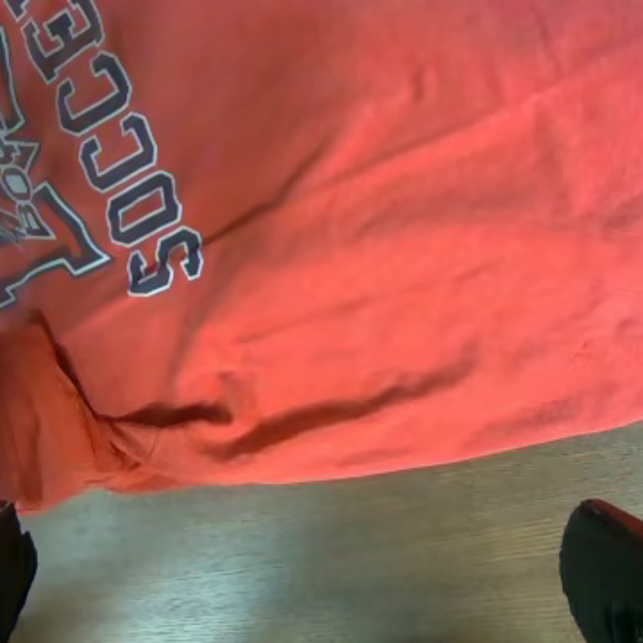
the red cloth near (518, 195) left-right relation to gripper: right
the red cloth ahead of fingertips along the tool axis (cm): 16.2
